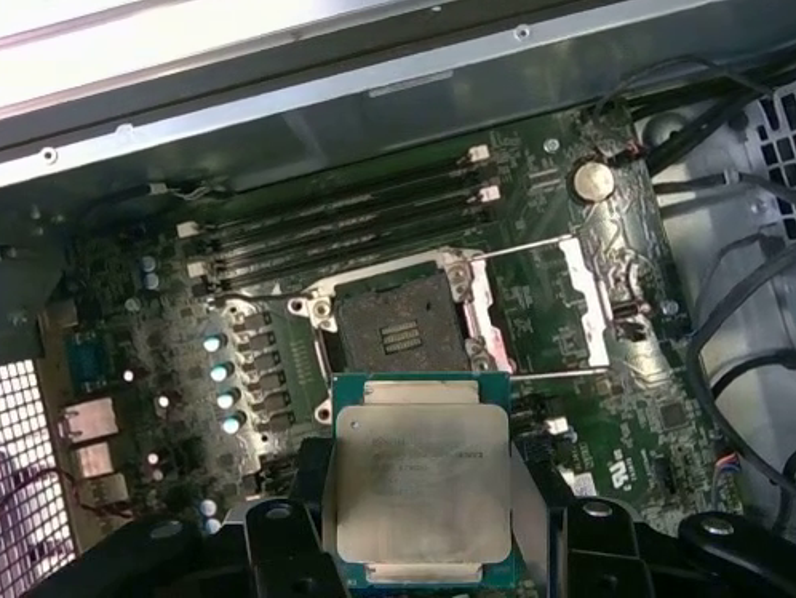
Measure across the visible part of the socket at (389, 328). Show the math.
Actual size ≈ 5.9 cm
Edge pixels: (341, 340), (456, 314)
Size in pixels = sqrt((456 - 341)^2 + (340 - 314)^2) = 118 px
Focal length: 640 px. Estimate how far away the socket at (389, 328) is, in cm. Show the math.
Depth = focal length * actual size / size in pixels = 640 * 5.9 / 118 = 32.0 cm
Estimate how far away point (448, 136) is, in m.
0.32
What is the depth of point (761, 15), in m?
0.23
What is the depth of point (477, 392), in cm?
16.6
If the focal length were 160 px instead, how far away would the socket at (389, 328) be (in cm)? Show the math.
Depth = focal length * actual size / size in pixels = 160 * 5.9 / 118 = 8.0 cm
